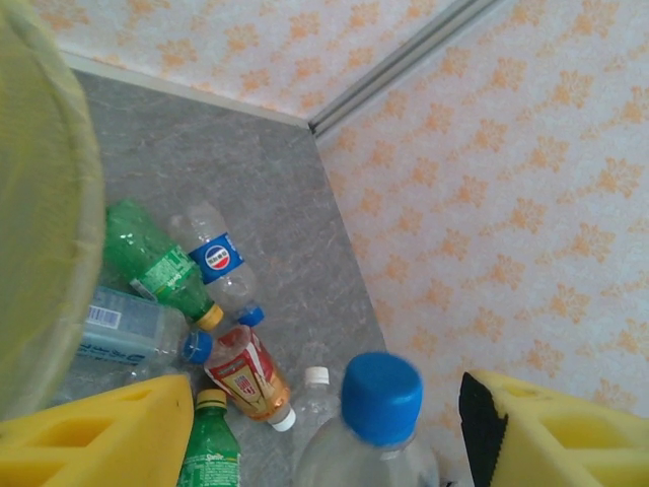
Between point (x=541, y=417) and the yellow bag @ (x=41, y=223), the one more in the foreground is point (x=541, y=417).
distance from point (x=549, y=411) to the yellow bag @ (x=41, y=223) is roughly 16.9cm
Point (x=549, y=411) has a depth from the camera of 7.0cm.
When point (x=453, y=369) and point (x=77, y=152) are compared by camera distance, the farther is point (x=453, y=369).
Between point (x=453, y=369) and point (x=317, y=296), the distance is 28.6cm.
